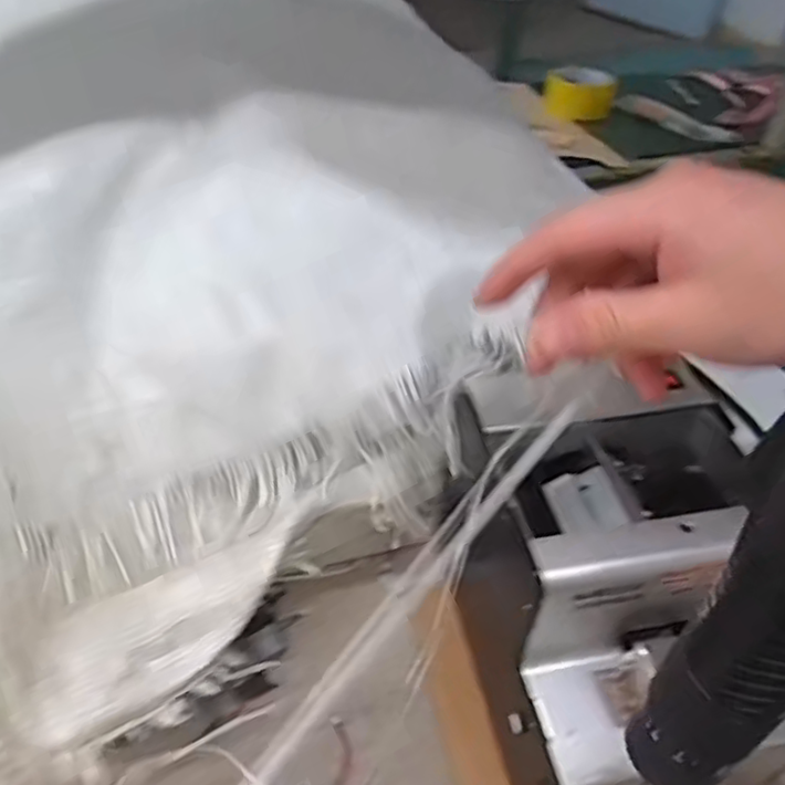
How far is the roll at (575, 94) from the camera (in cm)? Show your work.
Edges: (542, 93), (615, 93)
Physical span ≈ 9.9 cm
Apparent span = 615 - 542 = 73 px
Focal length ≈ 730 px
Depth = focal length × physical span / apparent span = 730 × 9.9 / 73 = 99.0 cm
